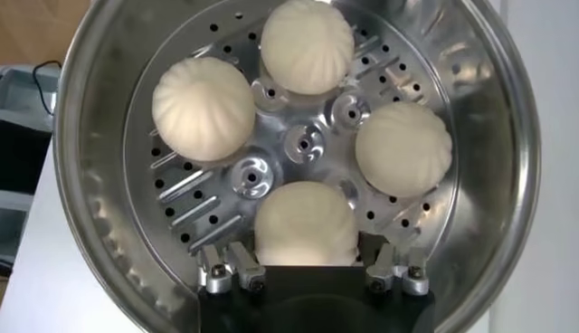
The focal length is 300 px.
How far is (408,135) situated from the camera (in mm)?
214

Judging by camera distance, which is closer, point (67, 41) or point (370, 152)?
point (370, 152)

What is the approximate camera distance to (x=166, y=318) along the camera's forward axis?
15.9 centimetres

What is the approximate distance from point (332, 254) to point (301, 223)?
0.032 meters

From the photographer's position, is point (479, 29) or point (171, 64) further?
point (171, 64)

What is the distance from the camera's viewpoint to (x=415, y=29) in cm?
25.7

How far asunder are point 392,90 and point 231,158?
154 mm

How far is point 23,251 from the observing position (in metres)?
0.341

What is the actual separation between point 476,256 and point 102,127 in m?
0.266

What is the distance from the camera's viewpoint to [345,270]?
0.533 feet

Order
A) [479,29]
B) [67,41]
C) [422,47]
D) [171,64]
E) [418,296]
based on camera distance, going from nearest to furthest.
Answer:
1. [418,296]
2. [479,29]
3. [171,64]
4. [422,47]
5. [67,41]

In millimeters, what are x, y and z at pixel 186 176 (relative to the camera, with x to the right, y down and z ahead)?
(-83, 7, 231)

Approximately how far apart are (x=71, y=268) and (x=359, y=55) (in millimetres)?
395

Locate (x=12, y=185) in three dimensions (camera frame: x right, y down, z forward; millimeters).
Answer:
(-716, 46, 750)

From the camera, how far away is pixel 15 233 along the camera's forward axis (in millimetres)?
785

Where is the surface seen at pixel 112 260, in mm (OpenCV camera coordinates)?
(-98, 50, 159)

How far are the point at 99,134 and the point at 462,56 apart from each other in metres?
0.270

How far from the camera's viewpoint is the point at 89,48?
0.170 metres

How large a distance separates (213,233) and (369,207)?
0.421ft

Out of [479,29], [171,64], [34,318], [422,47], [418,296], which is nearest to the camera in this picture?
[418,296]

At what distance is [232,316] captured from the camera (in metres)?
0.127

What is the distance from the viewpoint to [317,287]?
14.9 centimetres

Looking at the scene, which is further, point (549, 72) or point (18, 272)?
point (549, 72)
